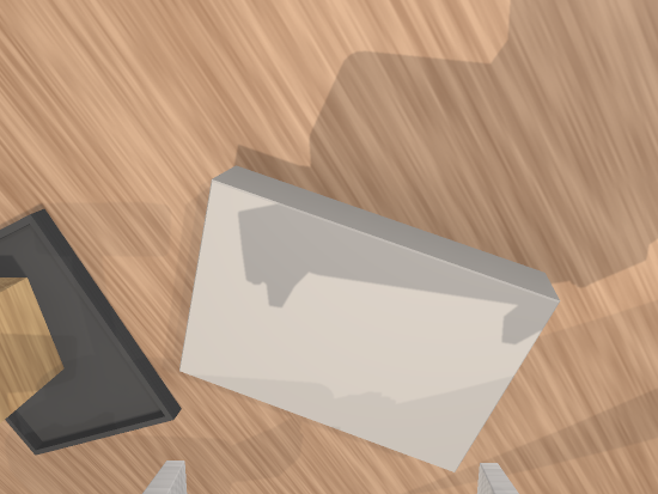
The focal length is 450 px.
Looking at this photo, what's the depth of the box @ x=357, y=317? Roughly is fine. Don't use digits.
=> Twenty-three centimetres.
Compute the depth of pixel x=205, y=99 in camera coordinates. Roughly is fine. Don't use digits.
=> Twenty-three centimetres.
Find the real distance, not the image one, between the box @ x=357, y=317 and the tray @ x=79, y=331. Roughly is fine. Don't use digits.
=> Twenty centimetres.
From the camera's point of view, which is nearer: the tray @ x=79, y=331 or pixel x=225, y=328?
=> Pixel x=225, y=328.
Estimate the camera's range to pixel x=176, y=336. Roughly is fine. Don't use digits.
=> Thirty centimetres.
How far is pixel x=20, y=302 from where the picture was taken? Roughly is fine. Don't use digits.
=> Thirty centimetres.
Please tell me the depth of pixel x=608, y=227 as seen from the camera. Roughly is fine. Don't use digits.
=> Twenty-two centimetres.
I want to know how far pixel x=131, y=359 is from pixel x=176, y=336. Roughly is fine. Don't use digits.
=> Three centimetres.
